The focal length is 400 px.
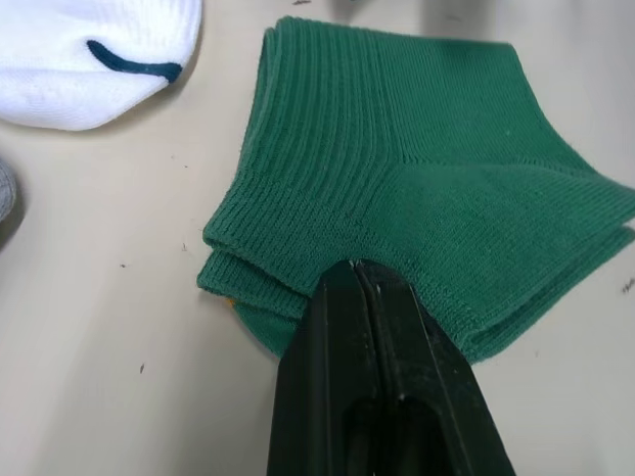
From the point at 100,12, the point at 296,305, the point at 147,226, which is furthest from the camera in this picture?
the point at 100,12

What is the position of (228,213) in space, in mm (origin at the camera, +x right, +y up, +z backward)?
(-21, 6, -97)

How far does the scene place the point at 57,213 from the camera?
4.90 inches

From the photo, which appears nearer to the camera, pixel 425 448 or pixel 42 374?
pixel 425 448

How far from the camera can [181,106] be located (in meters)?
0.143

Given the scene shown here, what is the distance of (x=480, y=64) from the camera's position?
13.9cm

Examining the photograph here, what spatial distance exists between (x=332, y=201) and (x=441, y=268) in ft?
0.104

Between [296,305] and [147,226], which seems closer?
[296,305]

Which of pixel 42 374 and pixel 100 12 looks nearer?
pixel 42 374

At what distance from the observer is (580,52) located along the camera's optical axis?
15.8 cm

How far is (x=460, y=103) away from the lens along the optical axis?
0.429ft

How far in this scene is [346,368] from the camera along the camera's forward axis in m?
0.059

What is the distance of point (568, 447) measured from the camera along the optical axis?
100 millimetres

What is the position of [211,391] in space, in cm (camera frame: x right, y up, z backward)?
(-2.7, -3.9, -10.3)

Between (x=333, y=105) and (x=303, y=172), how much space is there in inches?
1.12

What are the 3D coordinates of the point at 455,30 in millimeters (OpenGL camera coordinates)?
(57, 85, -163)

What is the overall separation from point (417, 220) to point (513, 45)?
4.20 inches

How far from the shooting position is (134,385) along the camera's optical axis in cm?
10.4

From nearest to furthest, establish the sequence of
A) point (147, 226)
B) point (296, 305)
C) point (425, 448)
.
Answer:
point (425, 448) → point (296, 305) → point (147, 226)

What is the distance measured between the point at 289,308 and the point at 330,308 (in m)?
0.026

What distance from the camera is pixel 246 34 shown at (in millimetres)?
159

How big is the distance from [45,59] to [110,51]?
0.90 inches

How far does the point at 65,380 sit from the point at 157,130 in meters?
0.082
